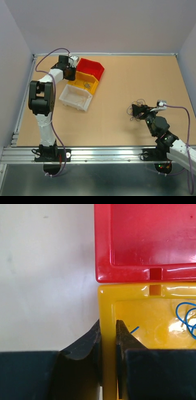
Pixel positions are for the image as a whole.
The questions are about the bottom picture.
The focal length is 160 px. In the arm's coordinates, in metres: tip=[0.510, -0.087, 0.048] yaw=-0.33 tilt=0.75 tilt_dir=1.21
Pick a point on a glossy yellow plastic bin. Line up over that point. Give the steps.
Glossy yellow plastic bin: at (169, 290)
Going straight down, the gripper lands at: (111, 315)
Error right in the image ~ 0.036 m
Error up in the image ~ 0.030 m
Image right, in the arm's axes = (cos(yaw), sin(yaw)) = (cos(-0.33), sin(-0.33)) = (0.946, -0.324)
Image up, in the arm's axes = (-sin(yaw), cos(yaw)) = (0.324, 0.946)
Move = error right * image right + error up * image up = 0.036 * (0.946, -0.324) + 0.030 * (0.324, 0.946) = (0.044, 0.017) m
Goal = tip + move = (0.510, -0.087) + (0.044, 0.017) = (0.554, -0.070) m
Distance to move = sqrt(0.044**2 + 0.017**2) = 0.047 m
Lined up already (within 0.02 m)? 0.047 >= 0.02, so no
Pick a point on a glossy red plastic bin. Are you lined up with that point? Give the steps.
Glossy red plastic bin: at (169, 240)
Going straight down, the gripper lands at: (111, 315)
Error right in the image ~ 0.060 m
Error up in the image ~ 0.078 m
Image right, in the arm's axes = (cos(yaw), sin(yaw)) = (cos(-0.33), sin(-0.33)) = (0.946, -0.324)
Image up, in the arm's axes = (-sin(yaw), cos(yaw)) = (0.324, 0.946)
Move = error right * image right + error up * image up = 0.060 * (0.946, -0.324) + 0.078 * (0.324, 0.946) = (0.082, 0.054) m
Goal = tip + move = (0.510, -0.087) + (0.082, 0.054) = (0.592, -0.033) m
Distance to move = sqrt(0.082**2 + 0.054**2) = 0.098 m
Lined up (within 0.02 m)? 0.098 >= 0.02, so no
